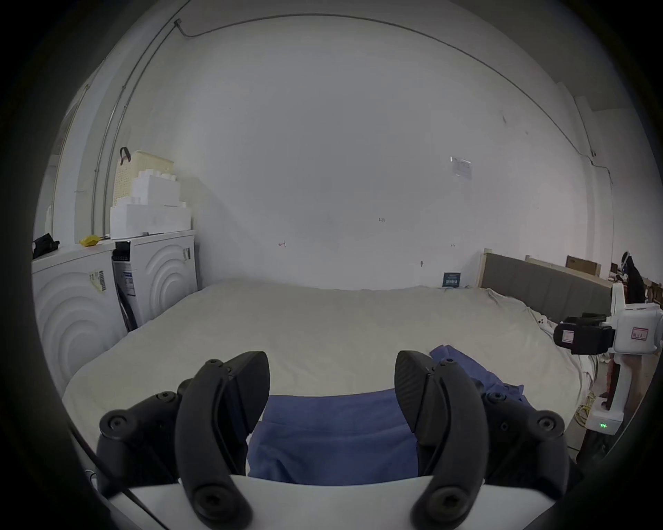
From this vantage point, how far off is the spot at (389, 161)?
Roughly 1172 millimetres from the viewpoint.
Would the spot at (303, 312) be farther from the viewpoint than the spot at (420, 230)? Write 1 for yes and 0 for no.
0
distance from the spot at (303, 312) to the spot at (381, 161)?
I get 1067 millimetres.
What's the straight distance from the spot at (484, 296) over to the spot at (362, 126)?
They're about 1422 millimetres apart.
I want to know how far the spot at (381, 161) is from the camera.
Estimated at 1169 millimetres.
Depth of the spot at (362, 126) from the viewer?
Maybe 1109 millimetres.
